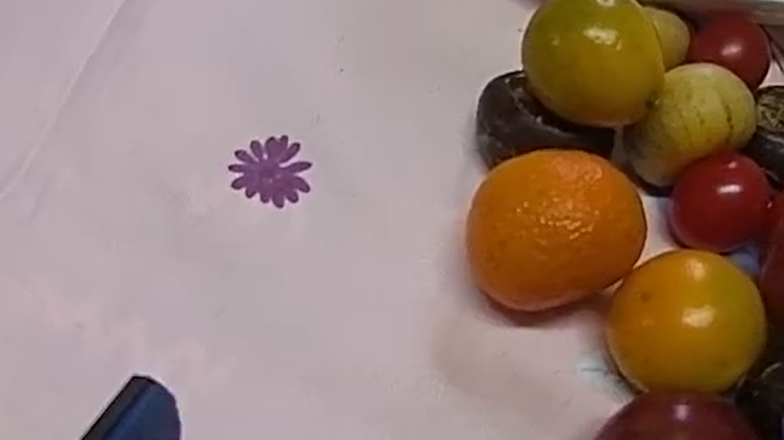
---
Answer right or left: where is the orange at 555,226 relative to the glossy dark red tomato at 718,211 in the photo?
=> Left
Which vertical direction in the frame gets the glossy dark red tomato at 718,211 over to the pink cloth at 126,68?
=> Up
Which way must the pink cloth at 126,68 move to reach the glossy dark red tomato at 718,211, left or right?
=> Right
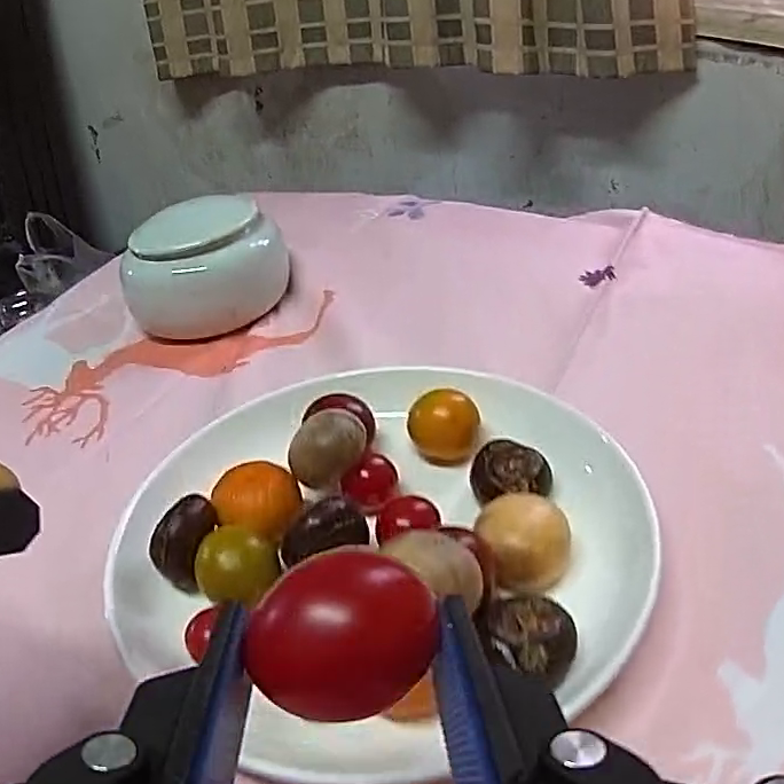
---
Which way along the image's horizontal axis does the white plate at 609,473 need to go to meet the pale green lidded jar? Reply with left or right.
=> Left
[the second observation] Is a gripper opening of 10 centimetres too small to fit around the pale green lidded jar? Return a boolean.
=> True
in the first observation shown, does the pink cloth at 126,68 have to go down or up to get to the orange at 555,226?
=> Down
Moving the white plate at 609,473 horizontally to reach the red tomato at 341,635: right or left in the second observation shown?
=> Left
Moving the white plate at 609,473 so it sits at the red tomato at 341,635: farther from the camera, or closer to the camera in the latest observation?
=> Closer
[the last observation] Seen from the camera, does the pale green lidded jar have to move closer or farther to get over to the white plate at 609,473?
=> Closer
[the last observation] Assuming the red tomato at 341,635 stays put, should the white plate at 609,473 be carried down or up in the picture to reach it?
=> Down
